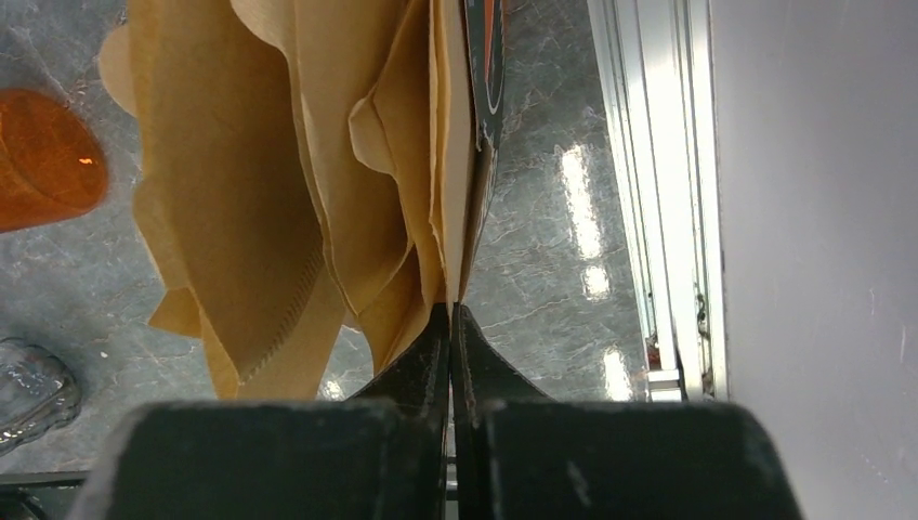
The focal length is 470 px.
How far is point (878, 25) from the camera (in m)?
0.113
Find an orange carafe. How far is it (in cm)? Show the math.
Location: (52, 159)
Endpoints: (53, 101), (53, 221)
Span in pixels = 221 - 101 = 120 px
Actual span ≈ 8.3 cm
Distance = focal length × actual span / span in pixels = 470 × 8.3 / 120 = 32.5 cm
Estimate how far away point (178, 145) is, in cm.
7.2
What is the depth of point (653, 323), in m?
0.324
